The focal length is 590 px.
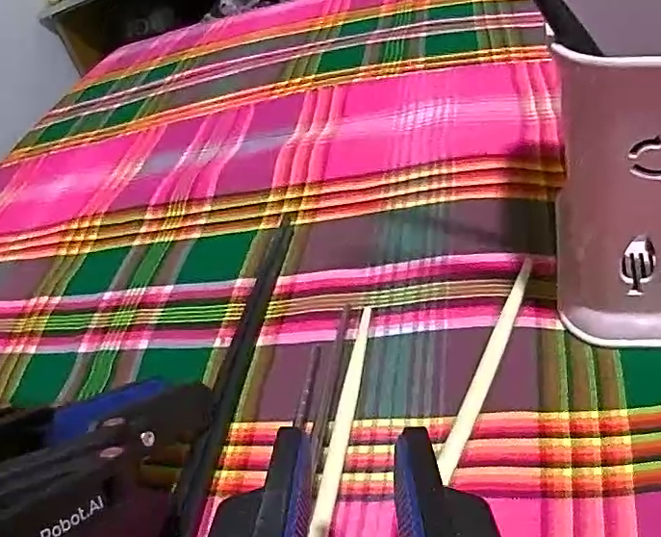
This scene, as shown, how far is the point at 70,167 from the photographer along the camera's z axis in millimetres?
437

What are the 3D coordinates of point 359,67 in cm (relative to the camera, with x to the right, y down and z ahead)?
(2.0, -14.3, 40.5)

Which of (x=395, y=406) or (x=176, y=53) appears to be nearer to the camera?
(x=395, y=406)

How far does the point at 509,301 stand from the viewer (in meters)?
0.22

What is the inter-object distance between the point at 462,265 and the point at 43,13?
140.8 centimetres

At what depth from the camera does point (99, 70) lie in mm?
622

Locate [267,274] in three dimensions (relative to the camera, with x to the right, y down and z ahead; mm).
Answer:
(-29, 3, 277)

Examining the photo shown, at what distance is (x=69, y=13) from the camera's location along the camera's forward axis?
131.1 centimetres

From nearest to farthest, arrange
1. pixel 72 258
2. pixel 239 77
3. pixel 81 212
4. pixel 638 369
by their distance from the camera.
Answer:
pixel 638 369 < pixel 72 258 < pixel 81 212 < pixel 239 77

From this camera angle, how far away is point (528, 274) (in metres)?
0.22

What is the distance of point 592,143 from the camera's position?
152 mm

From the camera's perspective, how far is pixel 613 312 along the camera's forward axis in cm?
19.2

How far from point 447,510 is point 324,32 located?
1.535 feet

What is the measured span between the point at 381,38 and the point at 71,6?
1.15 meters

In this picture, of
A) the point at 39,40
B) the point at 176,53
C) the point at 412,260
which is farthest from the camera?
the point at 39,40

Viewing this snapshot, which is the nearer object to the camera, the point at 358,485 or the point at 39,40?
the point at 358,485

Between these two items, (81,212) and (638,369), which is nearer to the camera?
(638,369)

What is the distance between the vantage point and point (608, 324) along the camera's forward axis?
195 millimetres

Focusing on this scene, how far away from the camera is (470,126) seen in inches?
12.27

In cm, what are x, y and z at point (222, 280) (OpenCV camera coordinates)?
(-5.2, 0.6, 28.4)

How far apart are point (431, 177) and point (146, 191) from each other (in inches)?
7.09

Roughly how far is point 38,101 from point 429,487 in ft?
4.89

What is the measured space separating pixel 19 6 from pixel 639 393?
4.883 feet
